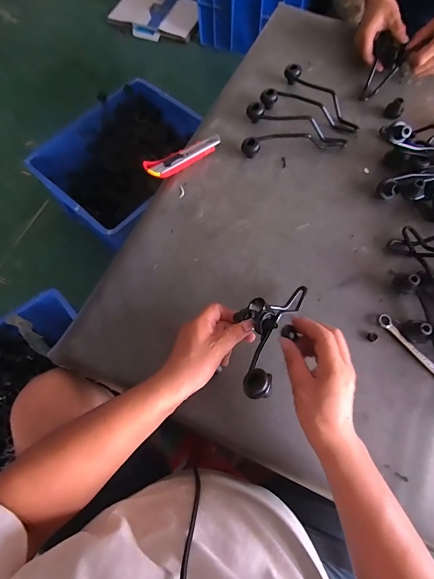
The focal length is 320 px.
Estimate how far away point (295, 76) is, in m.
0.625
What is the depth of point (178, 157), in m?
0.596
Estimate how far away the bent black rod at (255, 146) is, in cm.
60.0
